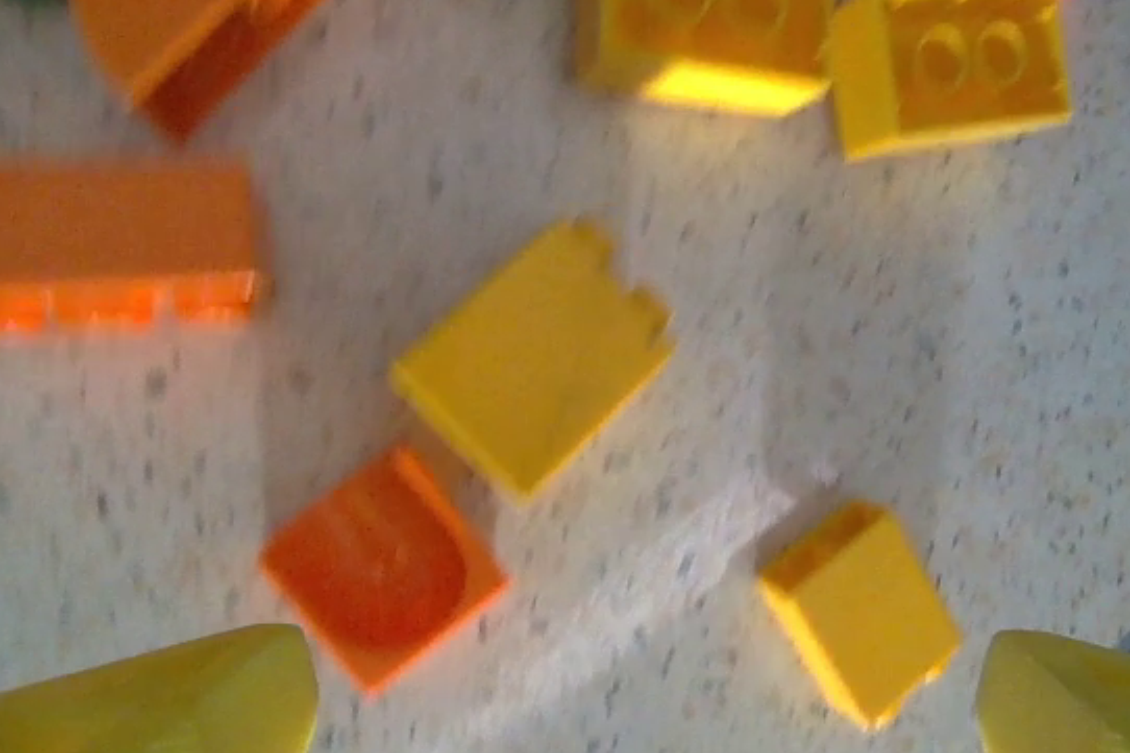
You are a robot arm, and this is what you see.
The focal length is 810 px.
Kindly provide the distance between the flat yellow brick at (530,357) and the rounded orange-red brick at (384,568). No need to be exact. Answer in a sentence.
The flat yellow brick at (530,357) and the rounded orange-red brick at (384,568) sit about 5 cm from each other.
How wide is the flat yellow brick at (530,357), so I know how far to open the claw? No need to be exact. Answer in a sentence.
The width across the flat yellow brick at (530,357) works out to 4 cm.
open gripper how much for the smaller yellow brick at (864,608)? No need to be exact. Answer in a sentence.
The span of the smaller yellow brick at (864,608) from edge to edge is 3 cm.
Who's farther from the camera here, the smaller yellow brick at (864,608) or the rounded orange-red brick at (384,568)? Answer in a sentence.
Looking at the smaller yellow brick at (864,608) and the rounded orange-red brick at (384,568), the one further back is the smaller yellow brick.
